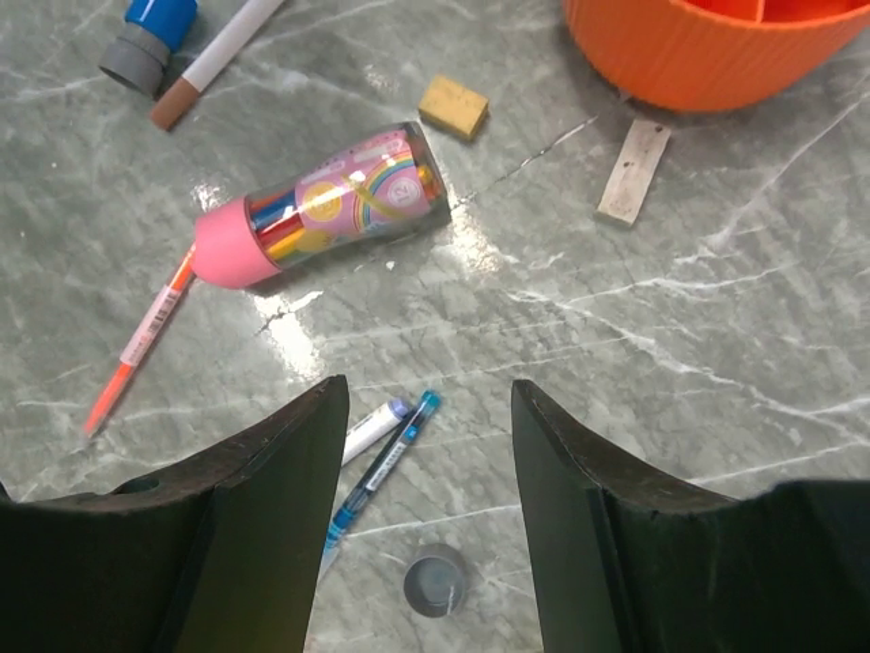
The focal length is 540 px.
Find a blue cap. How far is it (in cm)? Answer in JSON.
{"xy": [167, 19], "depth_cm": 28.7}
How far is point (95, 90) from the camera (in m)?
0.311
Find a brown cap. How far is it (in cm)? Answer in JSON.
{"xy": [182, 94], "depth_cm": 29.8}
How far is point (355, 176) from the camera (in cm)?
25.2
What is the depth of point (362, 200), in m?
0.254
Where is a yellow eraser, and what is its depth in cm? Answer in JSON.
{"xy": [451, 108], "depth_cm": 28.3}
